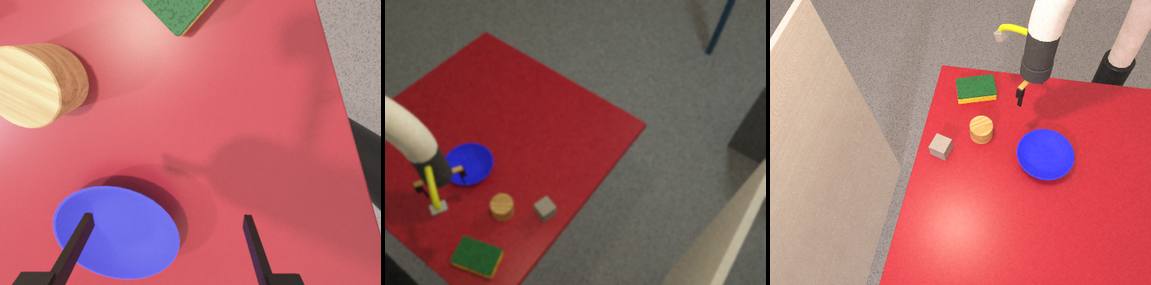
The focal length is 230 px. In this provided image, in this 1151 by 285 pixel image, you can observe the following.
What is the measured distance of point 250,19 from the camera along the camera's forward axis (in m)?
0.18

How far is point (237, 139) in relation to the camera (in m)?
0.23

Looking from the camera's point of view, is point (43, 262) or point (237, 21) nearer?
point (237, 21)

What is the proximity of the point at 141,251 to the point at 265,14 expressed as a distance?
0.29 m

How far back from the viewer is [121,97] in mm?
218

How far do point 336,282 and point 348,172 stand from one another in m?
0.18

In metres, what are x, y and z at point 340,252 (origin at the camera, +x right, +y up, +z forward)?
(0.185, -0.137, 0.288)

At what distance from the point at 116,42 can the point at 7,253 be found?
0.33 metres

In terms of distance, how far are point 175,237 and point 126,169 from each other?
3.64 inches

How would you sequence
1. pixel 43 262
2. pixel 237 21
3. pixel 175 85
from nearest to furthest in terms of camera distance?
pixel 237 21, pixel 175 85, pixel 43 262

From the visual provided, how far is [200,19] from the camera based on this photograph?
187 mm

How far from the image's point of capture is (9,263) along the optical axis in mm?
331

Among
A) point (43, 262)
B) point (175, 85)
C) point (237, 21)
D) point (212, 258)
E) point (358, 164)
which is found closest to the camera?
point (237, 21)

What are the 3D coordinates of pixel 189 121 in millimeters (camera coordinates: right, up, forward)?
(-1, 20, 225)

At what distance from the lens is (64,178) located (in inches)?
10.30

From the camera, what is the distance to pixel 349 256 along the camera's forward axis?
0.29 meters

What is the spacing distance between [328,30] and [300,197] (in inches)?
41.53

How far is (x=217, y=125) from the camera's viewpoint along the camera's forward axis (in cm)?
22.5

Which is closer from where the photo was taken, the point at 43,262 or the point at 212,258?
the point at 212,258

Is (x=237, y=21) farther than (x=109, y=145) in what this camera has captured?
No

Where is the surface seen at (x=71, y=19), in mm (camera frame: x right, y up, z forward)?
(-98, 101, 192)

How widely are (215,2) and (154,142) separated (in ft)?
0.44

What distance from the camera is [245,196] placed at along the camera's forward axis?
25.9cm
